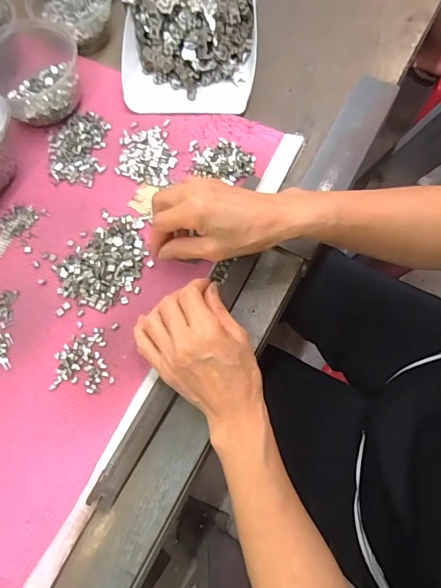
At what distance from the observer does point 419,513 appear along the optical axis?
0.32 m

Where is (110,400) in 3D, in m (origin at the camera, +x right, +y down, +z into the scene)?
(-0.102, 0.100, 0.369)

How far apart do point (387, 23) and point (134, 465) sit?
23.42 inches

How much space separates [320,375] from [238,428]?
309 mm

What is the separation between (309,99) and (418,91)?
979 millimetres

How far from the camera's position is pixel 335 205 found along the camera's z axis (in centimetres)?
35.0

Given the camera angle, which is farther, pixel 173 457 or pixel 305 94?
pixel 305 94

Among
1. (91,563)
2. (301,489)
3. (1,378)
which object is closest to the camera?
(91,563)

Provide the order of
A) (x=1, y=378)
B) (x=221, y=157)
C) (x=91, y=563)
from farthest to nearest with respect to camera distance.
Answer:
(x=221, y=157), (x=1, y=378), (x=91, y=563)

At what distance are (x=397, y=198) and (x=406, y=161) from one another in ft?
2.28

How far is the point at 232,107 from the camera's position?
1.550 ft

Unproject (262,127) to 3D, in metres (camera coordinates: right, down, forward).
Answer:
(0.048, -0.188, 0.456)

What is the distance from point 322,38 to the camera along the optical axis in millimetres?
508

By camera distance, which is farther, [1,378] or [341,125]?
[341,125]

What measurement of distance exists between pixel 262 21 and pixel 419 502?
0.56 m

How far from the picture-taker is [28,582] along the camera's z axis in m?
0.32

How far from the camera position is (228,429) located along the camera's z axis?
32.4 cm

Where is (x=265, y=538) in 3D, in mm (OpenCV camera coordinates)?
(34, 184, 294)

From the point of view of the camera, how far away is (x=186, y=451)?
14.23 inches

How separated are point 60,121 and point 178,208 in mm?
239

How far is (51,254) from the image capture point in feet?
1.39

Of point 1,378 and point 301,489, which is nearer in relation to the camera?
point 1,378

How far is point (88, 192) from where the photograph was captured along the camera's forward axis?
446 millimetres
